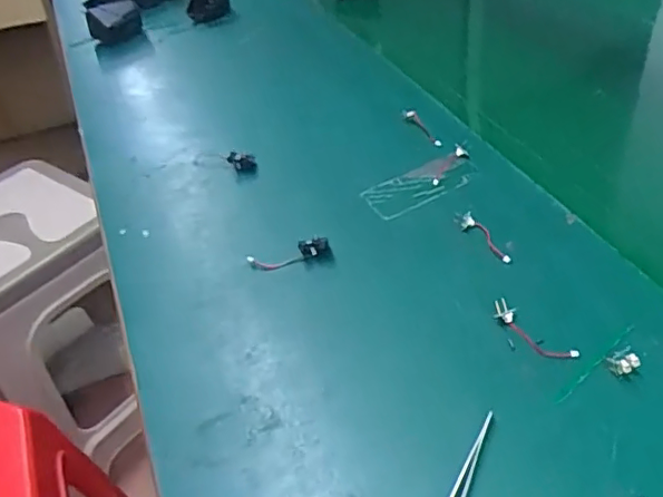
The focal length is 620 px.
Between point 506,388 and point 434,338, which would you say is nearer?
point 506,388

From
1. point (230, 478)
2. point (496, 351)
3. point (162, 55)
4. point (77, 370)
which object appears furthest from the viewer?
point (77, 370)

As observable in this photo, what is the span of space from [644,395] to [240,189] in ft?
1.276

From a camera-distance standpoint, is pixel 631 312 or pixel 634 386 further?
pixel 631 312

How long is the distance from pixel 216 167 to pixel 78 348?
1.097 metres

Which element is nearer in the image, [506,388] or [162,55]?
[506,388]

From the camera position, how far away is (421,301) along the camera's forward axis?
1.463 ft

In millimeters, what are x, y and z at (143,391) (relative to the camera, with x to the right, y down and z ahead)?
(-118, 91, 405)

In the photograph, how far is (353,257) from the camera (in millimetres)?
496

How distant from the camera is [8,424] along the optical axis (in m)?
0.770

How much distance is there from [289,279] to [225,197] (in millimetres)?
140

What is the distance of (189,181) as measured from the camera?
60.3 centimetres

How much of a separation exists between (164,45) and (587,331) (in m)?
0.810

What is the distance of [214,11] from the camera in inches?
40.37

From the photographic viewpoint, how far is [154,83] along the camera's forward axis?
2.950 feet

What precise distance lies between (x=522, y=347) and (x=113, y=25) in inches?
34.15

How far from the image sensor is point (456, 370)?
0.396 meters

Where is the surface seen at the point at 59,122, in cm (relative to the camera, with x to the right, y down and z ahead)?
(-70.0, -32.8, 167.6)

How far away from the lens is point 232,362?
419 millimetres

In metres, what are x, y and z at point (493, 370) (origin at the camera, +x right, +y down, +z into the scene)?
(0.103, 0.077, 0.386)

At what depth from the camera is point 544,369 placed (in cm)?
38.1

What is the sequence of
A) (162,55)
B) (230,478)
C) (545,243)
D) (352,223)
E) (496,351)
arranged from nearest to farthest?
(230,478) < (496,351) < (545,243) < (352,223) < (162,55)

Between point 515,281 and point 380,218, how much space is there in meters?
0.136
